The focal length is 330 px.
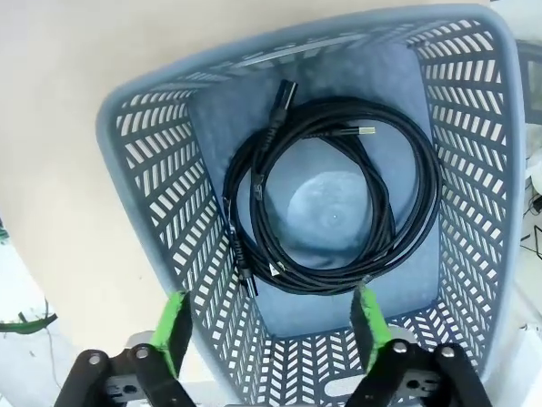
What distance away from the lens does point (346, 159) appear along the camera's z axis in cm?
27.7

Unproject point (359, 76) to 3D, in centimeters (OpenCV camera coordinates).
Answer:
(7.2, -10.4, 24.8)

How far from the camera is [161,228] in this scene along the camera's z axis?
190 millimetres

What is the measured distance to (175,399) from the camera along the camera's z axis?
3.16 inches

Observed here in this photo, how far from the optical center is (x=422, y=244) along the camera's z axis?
30.6cm

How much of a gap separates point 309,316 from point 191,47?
29.4 centimetres

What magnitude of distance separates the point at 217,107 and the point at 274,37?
0.450 ft

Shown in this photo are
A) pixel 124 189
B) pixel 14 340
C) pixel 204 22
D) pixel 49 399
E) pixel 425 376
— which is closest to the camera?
pixel 425 376

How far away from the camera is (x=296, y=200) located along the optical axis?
0.964 feet

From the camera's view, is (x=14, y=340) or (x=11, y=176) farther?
(x=14, y=340)

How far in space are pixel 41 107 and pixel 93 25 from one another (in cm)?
10.3

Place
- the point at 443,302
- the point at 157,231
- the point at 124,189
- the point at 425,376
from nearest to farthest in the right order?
the point at 425,376
the point at 124,189
the point at 157,231
the point at 443,302

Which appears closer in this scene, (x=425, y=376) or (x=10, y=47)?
(x=425, y=376)

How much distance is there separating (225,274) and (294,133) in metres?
0.131

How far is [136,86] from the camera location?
0.142 metres

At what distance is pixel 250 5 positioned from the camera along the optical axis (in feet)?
0.764

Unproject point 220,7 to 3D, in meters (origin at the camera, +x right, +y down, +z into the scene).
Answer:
(-0.042, -0.160, 0.234)

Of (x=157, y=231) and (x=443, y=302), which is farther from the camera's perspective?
(x=443, y=302)

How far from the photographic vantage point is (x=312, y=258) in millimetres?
317

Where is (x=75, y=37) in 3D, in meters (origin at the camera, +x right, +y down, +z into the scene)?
(-0.185, -0.157, 0.243)

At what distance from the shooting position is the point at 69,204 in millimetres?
312

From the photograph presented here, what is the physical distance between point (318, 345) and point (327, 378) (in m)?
0.046

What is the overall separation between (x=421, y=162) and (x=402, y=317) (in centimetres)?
18.0
